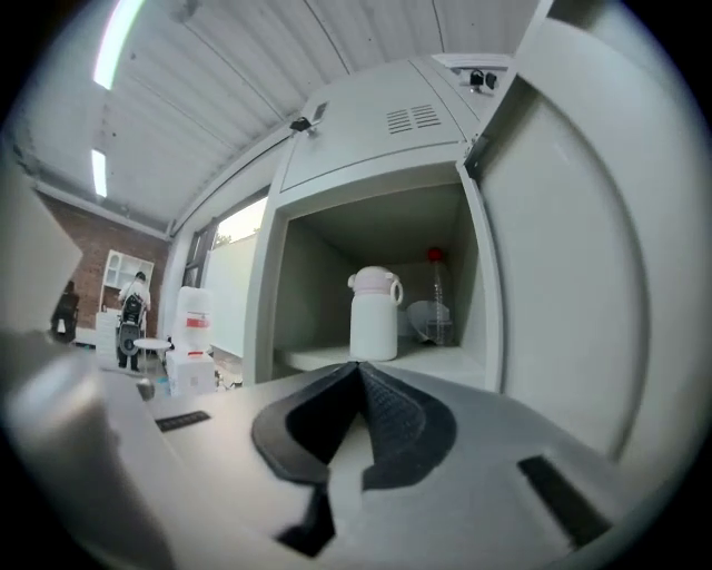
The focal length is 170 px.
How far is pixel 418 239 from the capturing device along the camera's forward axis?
360 mm

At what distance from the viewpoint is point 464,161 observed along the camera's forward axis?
12.1 centimetres

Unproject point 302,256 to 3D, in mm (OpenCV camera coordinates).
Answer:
(-102, -46, 303)

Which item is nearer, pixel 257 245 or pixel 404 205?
pixel 257 245

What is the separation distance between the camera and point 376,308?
227 mm

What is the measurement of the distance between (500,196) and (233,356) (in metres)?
2.040

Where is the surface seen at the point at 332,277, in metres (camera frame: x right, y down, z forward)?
(-0.055, -0.008, 0.372)

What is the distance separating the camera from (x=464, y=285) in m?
0.264

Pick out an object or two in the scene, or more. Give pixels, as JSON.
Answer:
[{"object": "clear bottle", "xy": [435, 295]}]

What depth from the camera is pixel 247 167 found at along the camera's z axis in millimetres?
1379

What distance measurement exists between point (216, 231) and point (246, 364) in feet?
9.661

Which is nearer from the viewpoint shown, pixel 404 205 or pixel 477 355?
pixel 477 355

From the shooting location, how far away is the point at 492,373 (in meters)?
0.092

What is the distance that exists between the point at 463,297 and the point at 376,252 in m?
0.239

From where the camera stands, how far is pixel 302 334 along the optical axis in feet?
0.908

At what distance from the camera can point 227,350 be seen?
56.65 inches

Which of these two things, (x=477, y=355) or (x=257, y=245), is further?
(x=257, y=245)

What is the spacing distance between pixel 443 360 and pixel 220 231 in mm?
2940
